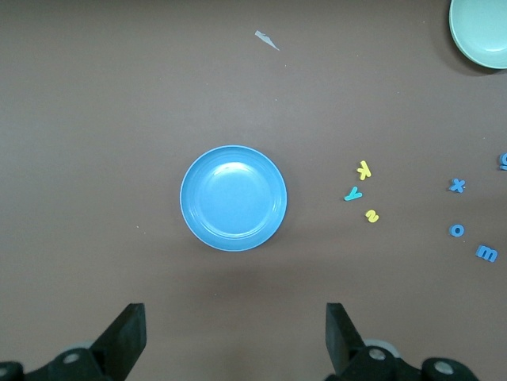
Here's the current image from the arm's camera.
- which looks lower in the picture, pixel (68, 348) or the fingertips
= pixel (68, 348)
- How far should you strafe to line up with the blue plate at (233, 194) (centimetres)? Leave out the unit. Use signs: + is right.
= -3.4
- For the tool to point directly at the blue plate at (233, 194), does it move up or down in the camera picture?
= up
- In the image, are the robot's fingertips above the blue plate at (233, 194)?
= no
